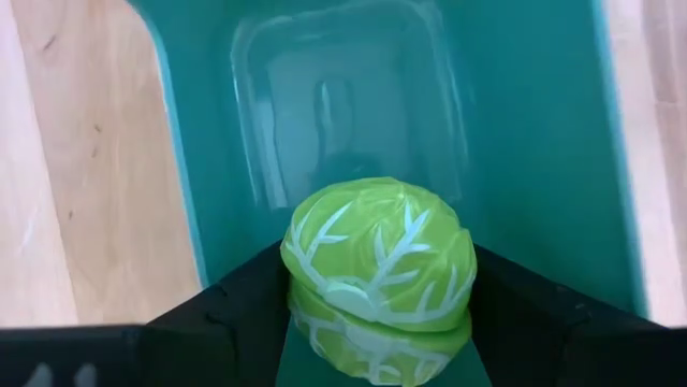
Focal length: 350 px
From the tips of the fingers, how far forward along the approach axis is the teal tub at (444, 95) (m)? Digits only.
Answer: 0.036
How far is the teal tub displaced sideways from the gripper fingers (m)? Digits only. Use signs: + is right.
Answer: 0.026
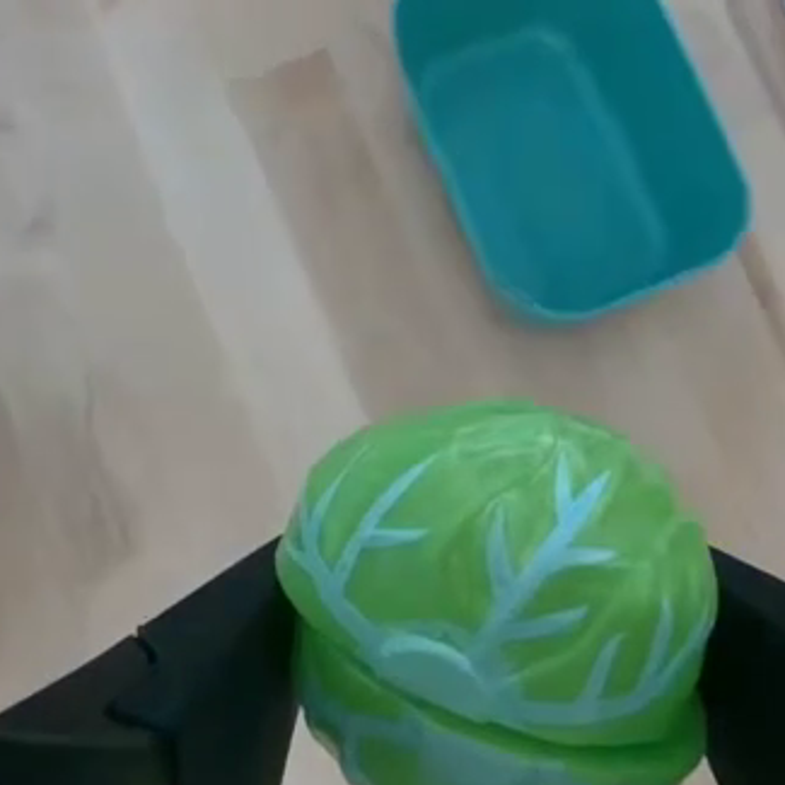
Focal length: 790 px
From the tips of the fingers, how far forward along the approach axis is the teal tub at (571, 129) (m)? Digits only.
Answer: 0.289
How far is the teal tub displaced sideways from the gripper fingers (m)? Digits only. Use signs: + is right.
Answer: 0.056
